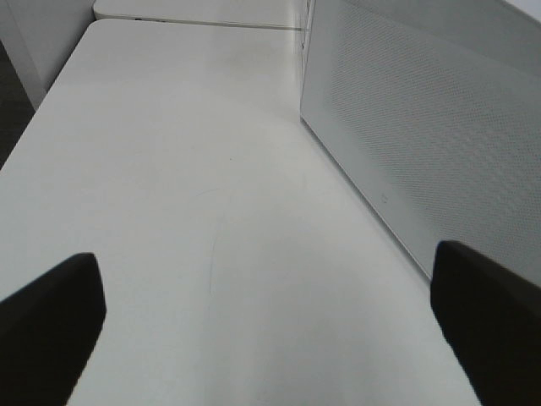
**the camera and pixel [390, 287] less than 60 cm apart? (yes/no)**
yes

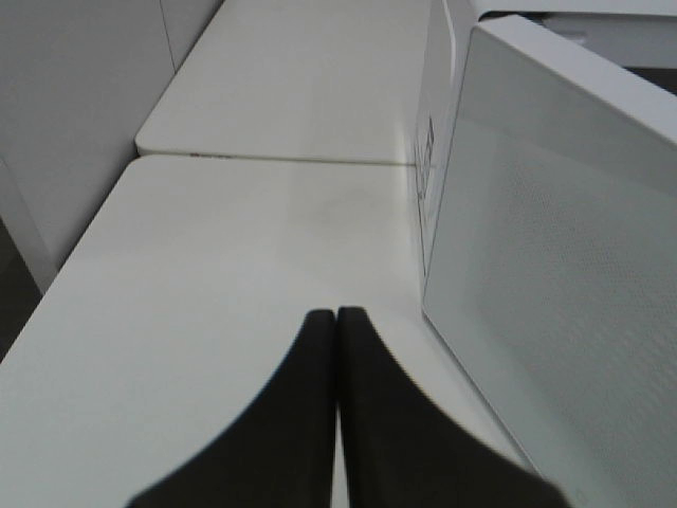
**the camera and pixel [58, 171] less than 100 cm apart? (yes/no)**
yes

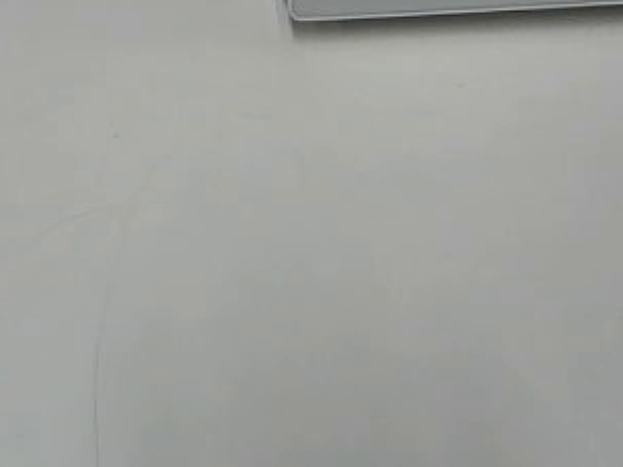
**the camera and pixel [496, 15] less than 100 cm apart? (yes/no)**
yes

